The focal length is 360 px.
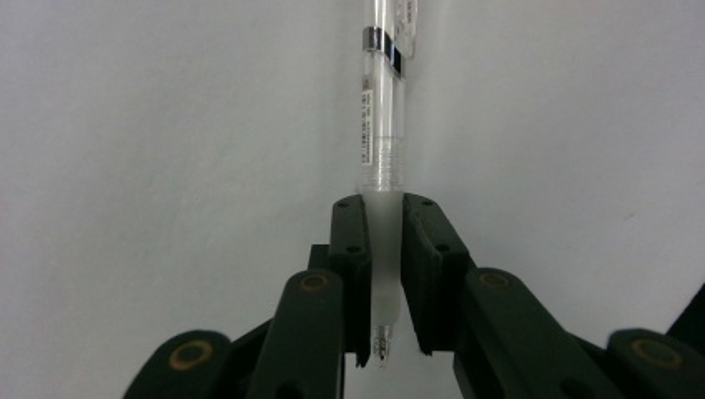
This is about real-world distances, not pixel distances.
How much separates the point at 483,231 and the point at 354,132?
55 mm

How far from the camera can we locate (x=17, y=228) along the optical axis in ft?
0.404

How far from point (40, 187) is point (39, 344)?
5.6cm

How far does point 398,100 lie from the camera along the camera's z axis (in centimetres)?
9.0

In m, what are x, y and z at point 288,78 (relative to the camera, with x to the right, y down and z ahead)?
(-0.021, -0.040, 0.118)

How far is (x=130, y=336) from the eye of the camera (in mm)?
126

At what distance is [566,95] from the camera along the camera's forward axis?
0.385 feet

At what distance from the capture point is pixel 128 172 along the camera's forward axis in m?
0.121

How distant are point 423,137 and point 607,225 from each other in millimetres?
70

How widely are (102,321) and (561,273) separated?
0.161 m

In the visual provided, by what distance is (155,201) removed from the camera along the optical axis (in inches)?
4.80

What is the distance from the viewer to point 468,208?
0.121 metres

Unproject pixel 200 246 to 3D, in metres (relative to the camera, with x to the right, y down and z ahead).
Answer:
(-0.052, 0.016, 0.123)

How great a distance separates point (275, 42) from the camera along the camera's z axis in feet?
0.383
